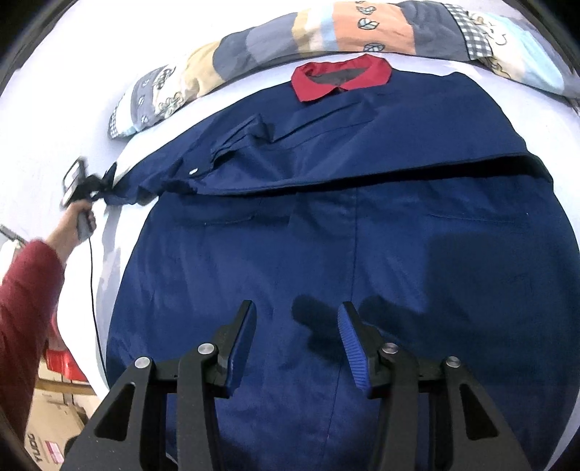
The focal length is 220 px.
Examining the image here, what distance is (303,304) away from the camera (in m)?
0.16

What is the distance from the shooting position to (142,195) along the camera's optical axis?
303 millimetres

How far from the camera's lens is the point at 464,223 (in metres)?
0.14

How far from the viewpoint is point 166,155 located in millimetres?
390

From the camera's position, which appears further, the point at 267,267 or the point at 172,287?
the point at 172,287

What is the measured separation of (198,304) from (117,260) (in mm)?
252

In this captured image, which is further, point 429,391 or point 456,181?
point 456,181

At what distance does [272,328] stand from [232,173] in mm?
181

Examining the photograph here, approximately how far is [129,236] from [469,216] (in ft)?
1.54

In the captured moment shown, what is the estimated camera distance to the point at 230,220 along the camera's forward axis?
223mm

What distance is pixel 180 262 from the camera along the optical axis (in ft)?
0.74

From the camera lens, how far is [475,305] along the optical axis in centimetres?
11.4

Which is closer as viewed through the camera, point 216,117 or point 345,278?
point 345,278

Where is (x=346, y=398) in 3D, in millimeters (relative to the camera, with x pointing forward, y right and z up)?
(123, 35, -101)

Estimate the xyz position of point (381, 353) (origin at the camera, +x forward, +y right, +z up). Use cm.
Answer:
(7.1, 3.2, -3.8)

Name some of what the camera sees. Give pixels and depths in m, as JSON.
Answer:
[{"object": "coat", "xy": [326, 236], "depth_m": 0.177}]

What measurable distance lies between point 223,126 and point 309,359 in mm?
356

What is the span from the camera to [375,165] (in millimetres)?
176
